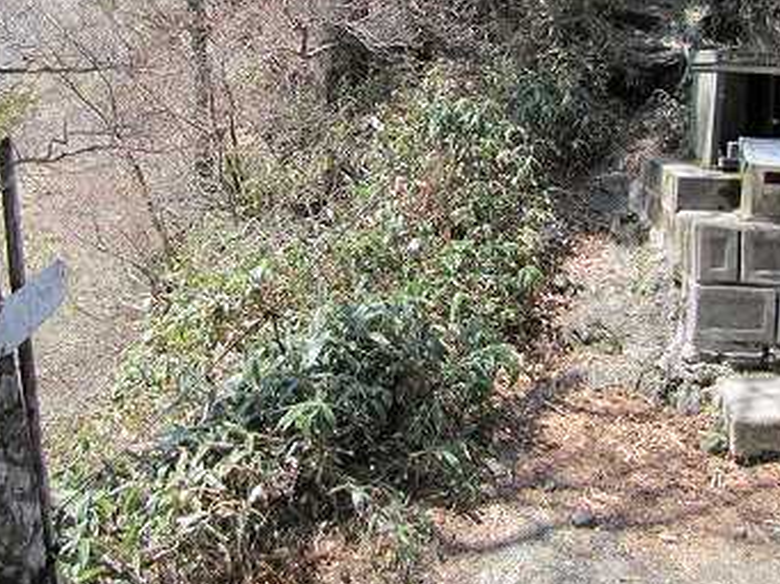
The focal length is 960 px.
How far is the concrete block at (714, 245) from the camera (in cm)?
513.3
